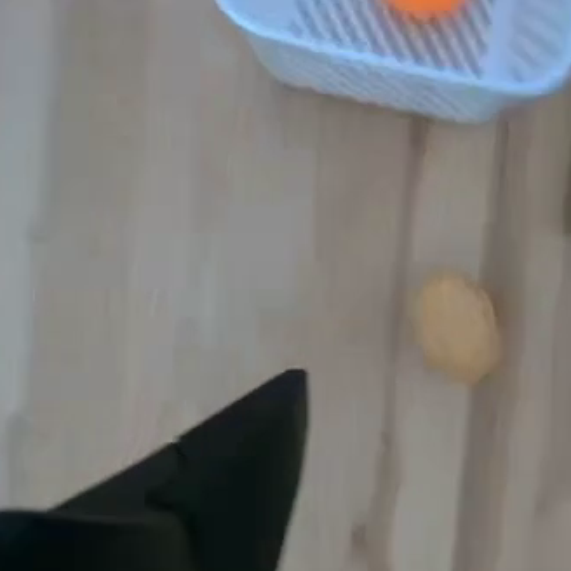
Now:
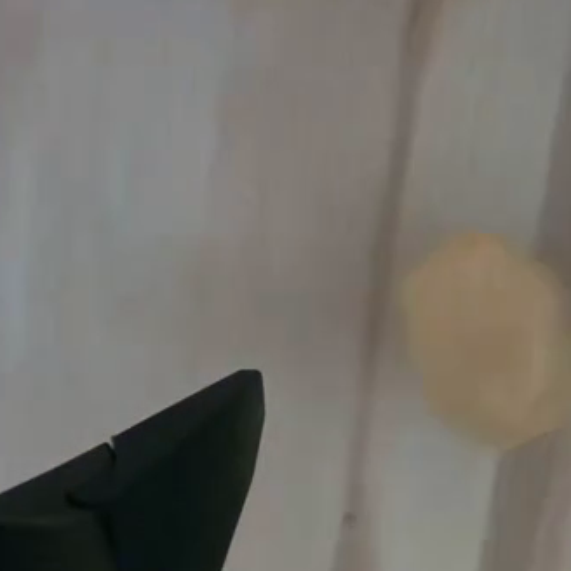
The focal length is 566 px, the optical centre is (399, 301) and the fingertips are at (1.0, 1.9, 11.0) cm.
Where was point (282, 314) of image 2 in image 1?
[345, 324]
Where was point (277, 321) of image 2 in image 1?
[342, 328]
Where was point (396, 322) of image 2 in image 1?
[406, 325]
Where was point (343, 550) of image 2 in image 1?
[382, 457]
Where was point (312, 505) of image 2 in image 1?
[363, 430]
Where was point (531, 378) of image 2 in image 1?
[479, 340]
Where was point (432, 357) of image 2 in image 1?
[427, 336]
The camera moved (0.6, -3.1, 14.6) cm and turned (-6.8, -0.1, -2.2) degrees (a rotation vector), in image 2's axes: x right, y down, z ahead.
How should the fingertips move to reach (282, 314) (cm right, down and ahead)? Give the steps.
Same point in image 1: (345, 324)
Lens distortion: small
With the camera's turn undone = (345, 324) rotated by (6.8, 0.1, 2.2) degrees = (346, 255)
Shift in x = 346 - 282 = 64 px
Pixels from centre = 346 - 399 = -53 px
Depth = (focal length * move right - pixels from centre * move ahead) / shift = (566 * 0.6 - (-53) * 14.6) / 64 = (339.6 - (-773.8)) / 64 = 1113.4 / 64 = 17.4 cm
Right of the camera = (x - centre x) * depth / focal length = (282 - 399) * 17.4 / 566 = -3.6 cm
Down from the camera = (y - centre y) * depth / focal length = (314 - 301) * 17.4 / 566 = 0.4 cm
From the fingertips = (right, down, depth) - fingertips = (-3.6, 0.4, 17.4) - (1.0, 1.9, 11.0) = (-4.6, -1.5, 6.4) cm
Between the fingers? no
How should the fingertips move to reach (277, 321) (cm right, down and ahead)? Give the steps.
Same point in image 1: (342, 328)
Lens distortion: small
With the camera's turn undone = (342, 328) rotated by (6.8, 0.1, 2.2) degrees = (343, 259)
Shift in x = 343 - 277 = 66 px
Pixels from centre = 343 - 399 = -56 px
Depth = (focal length * move right - pixels from centre * move ahead) / shift = (566 * 0.6 - (-56) * 14.6) / 66 = (339.6 - (-817.6)) / 66 = 1157.2 / 66 = 17.5 cm
Right of the camera = (x - centre x) * depth / focal length = (277 - 399) * 17.5 / 566 = -3.8 cm
Down from the camera = (y - centre y) * depth / focal length = (321 - 301) * 17.5 / 566 = 0.6 cm
From the fingertips = (right, down, depth) - fingertips = (-3.8, 0.6, 17.5) - (1.0, 1.9, 11.0) = (-4.8, -1.3, 6.5) cm
Between the fingers? no
